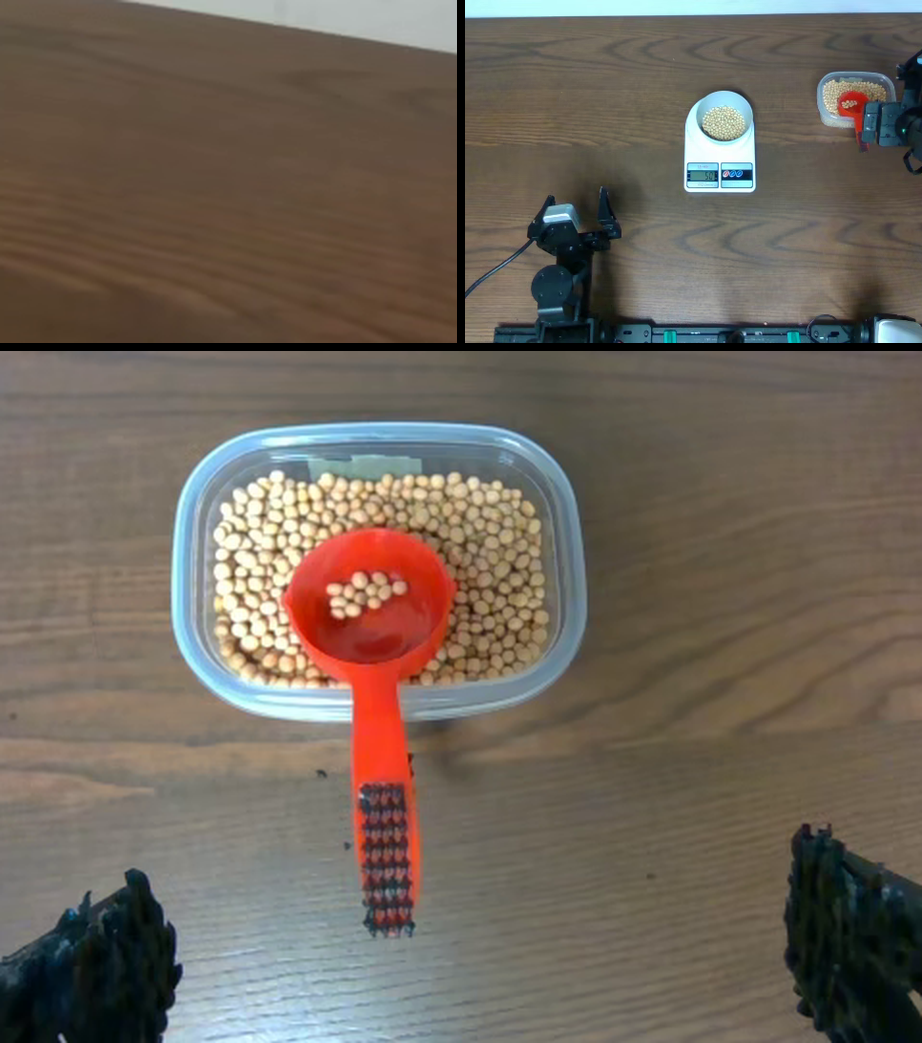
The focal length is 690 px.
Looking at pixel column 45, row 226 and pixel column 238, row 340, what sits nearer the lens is pixel column 238, row 340.
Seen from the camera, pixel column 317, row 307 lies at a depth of 33 cm.
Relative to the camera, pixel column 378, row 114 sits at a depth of 48 cm.
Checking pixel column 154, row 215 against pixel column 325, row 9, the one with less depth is pixel column 154, row 215.
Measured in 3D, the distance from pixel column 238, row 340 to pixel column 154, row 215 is 9 cm.
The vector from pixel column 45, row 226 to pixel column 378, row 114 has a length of 25 cm.
